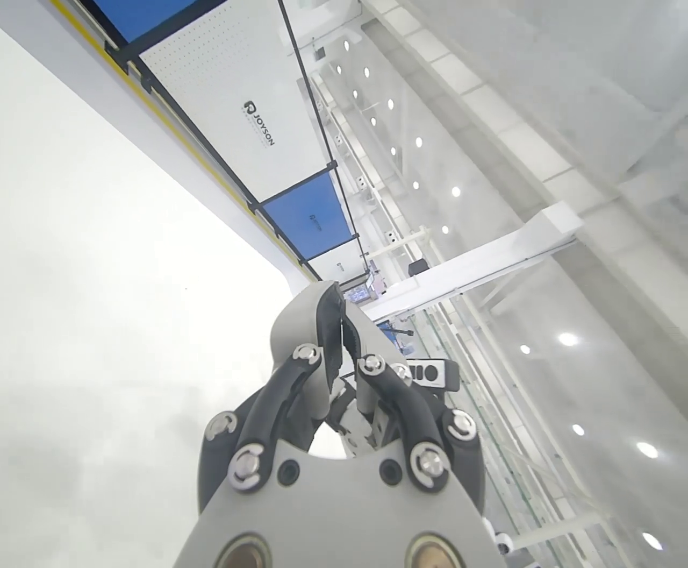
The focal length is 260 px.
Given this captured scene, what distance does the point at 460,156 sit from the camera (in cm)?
352.2

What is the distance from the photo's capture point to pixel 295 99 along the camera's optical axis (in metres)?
1.80

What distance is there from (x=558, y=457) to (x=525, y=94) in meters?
5.04

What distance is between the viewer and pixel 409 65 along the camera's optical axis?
148.30 inches

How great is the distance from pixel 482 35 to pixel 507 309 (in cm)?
355.5

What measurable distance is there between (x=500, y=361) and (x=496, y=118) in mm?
3724

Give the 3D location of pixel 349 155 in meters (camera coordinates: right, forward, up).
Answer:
(0.271, 5.374, 3.135)

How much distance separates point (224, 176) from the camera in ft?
7.17

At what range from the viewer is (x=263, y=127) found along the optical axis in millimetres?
1915

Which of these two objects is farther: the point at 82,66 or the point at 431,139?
the point at 431,139

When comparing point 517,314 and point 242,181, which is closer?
point 242,181

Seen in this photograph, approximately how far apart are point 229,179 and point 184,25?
103.6 cm

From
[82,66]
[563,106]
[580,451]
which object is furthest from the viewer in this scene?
[580,451]

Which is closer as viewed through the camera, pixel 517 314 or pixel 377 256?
pixel 517 314

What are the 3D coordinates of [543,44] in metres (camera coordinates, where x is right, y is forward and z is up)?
(1.926, 2.104, 2.376)

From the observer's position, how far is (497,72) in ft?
8.76

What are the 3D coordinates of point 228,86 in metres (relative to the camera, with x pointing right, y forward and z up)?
(-0.735, 1.631, 1.436)

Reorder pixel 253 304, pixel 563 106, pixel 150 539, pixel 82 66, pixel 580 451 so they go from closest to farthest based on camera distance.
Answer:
pixel 150 539
pixel 253 304
pixel 82 66
pixel 563 106
pixel 580 451

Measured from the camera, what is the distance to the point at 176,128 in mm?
1767

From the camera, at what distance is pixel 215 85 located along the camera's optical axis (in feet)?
5.25

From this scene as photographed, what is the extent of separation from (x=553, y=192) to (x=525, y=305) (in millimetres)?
1719

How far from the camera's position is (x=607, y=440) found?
2785 millimetres

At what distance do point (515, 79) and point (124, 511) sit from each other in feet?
13.13
